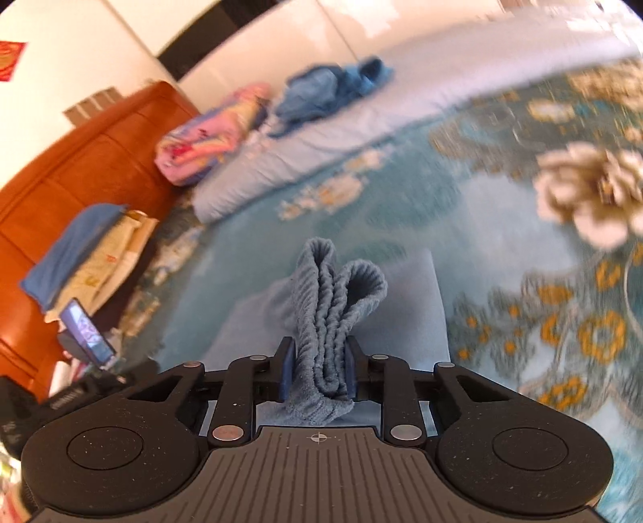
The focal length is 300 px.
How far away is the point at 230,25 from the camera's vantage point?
132.0 centimetres

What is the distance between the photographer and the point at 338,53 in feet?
4.713

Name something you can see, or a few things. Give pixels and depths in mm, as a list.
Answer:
- orange wooden headboard [80,160]: 839 mm

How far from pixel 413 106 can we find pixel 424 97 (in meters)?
0.028

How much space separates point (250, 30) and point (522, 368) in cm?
201.8

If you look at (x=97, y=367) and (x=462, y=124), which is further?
(x=97, y=367)

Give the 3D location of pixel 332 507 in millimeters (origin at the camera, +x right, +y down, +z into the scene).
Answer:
(2, 38, 39)

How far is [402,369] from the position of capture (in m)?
0.088

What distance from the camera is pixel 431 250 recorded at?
26.9cm

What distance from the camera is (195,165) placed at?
1125 millimetres

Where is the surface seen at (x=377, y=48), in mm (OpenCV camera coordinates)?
(346, -1341, 1381)

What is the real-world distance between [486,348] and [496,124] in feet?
1.126

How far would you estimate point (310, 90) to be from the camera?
1.979 ft

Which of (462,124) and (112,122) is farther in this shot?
(112,122)

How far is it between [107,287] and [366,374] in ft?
2.623

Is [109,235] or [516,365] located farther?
[109,235]

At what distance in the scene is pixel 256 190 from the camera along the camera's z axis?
2.007 feet

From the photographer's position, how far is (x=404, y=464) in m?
0.048
